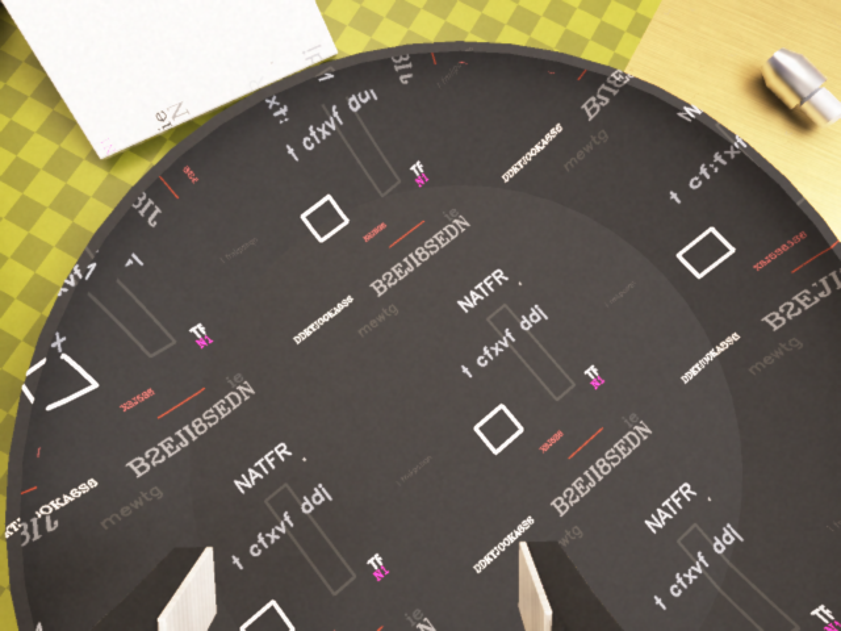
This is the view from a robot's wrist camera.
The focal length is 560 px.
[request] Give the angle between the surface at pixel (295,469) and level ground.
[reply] 0 deg.
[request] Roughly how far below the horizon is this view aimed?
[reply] 77 deg.
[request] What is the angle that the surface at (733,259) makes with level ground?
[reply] 32 deg.
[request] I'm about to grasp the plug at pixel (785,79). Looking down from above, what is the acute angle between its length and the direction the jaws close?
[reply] 52 deg.
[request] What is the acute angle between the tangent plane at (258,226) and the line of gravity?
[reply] 61 deg.
